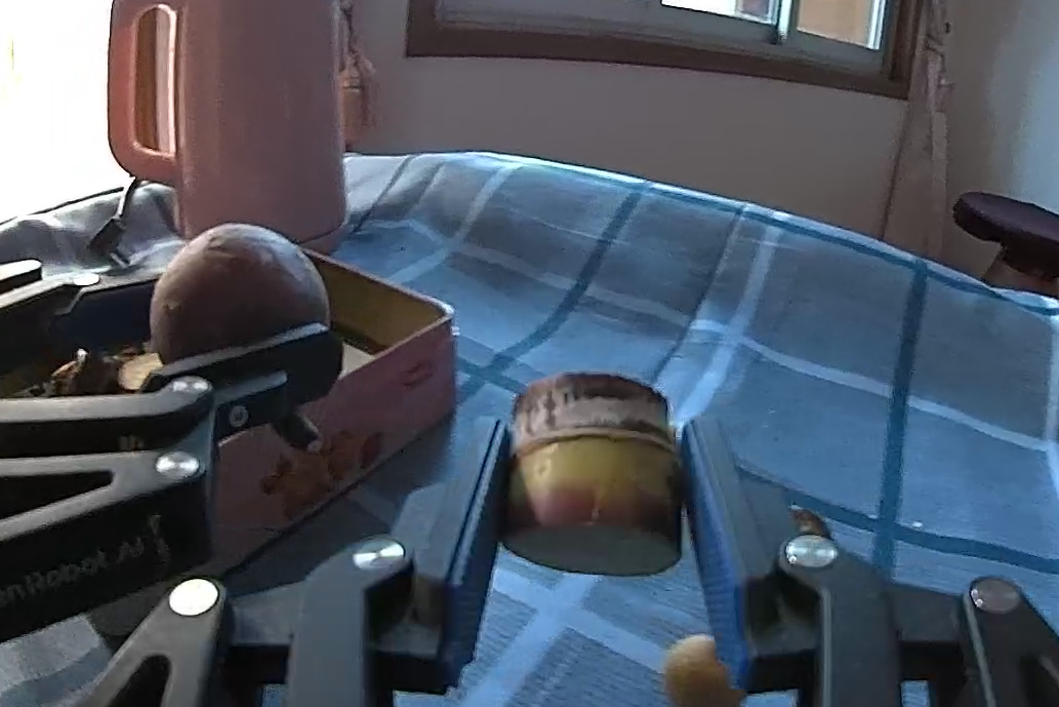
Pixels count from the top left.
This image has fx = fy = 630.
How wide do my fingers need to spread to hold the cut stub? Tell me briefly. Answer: 1.2 inches, roughly.
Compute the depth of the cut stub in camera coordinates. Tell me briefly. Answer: Estimated at 3.9 inches.
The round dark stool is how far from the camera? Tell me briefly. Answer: About 62.7 inches.
